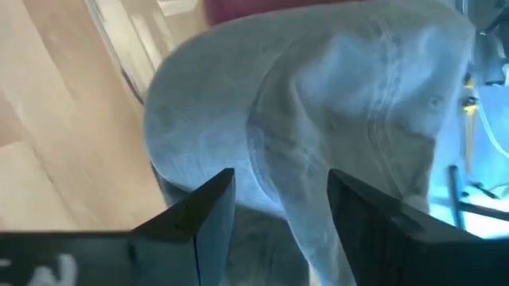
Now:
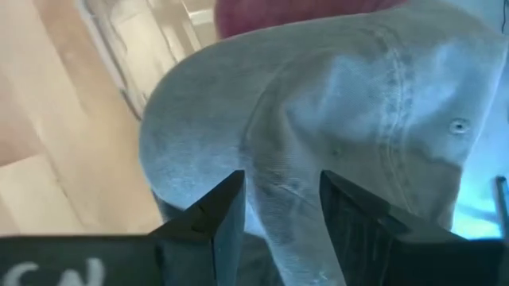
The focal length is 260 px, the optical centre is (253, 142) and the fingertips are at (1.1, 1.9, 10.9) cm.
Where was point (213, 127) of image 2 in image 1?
[221, 101]
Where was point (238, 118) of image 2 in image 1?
[246, 93]
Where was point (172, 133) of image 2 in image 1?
[180, 110]
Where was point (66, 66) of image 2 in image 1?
[48, 47]
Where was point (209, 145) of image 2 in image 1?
[217, 120]
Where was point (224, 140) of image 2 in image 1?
[231, 114]
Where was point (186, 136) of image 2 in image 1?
[193, 112]
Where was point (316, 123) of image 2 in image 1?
[320, 97]
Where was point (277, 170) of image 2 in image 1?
[291, 137]
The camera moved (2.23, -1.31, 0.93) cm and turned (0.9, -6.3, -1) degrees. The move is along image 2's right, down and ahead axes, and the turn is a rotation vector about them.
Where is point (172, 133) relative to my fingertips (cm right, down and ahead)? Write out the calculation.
In image 1: (180, 110)
Lens distortion: small
Corrected for the turn = (180, 110) rotated by (-0.9, 6.3, 1) degrees = (211, 114)
Parallax in x = 211 - 172 = 39 px
Pixels from centre = 211 - 253 = -42 px
Depth = (focal length * move right - pixels from centre * move ahead) / parallax = (260 * 2.23 - (-42) * 0.93) / 39 = (579.8 - (-39.06)) / 39 = 618.86 / 39 = 15.9 cm
Right of the camera = (x - centre x) * depth / focal length = (172 - 253) * 15.9 / 260 = -5.0 cm
Down from the camera = (y - centre y) * depth / focal length = (133 - 142) * 15.9 / 260 = -0.6 cm
Offset = (right, down, depth) - fingertips = (-5.0, -0.6, 15.9) - (1.1, 1.9, 10.9) = (-6.1, -2.5, 5.0) cm
If I closed now, would that point be between the fingertips? no
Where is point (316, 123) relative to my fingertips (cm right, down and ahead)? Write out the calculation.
In image 1: (320, 97)
Lens distortion: small
Corrected for the turn = (320, 97) rotated by (-0.9, 6.3, 1) degrees = (352, 101)
Parallax in x = 352 - 316 = 36 px
Pixels from centre = 352 - 253 = 99 px
Depth = (focal length * move right - pixels from centre * move ahead) / parallax = (260 * 2.23 - 99 * 0.93) / 36 = (579.8 - 92.07) / 36 = 487.73 / 36 = 13.5 cm
Right of the camera = (x - centre x) * depth / focal length = (316 - 253) * 13.5 / 260 = 3.3 cm
Down from the camera = (y - centre y) * depth / focal length = (123 - 142) * 13.5 / 260 = -1.0 cm
Offset = (right, down, depth) - fingertips = (3.3, -1.0, 13.5) - (1.1, 1.9, 10.9) = (2.2, -2.9, 2.6) cm
If I closed now, would that point be between the fingertips? no
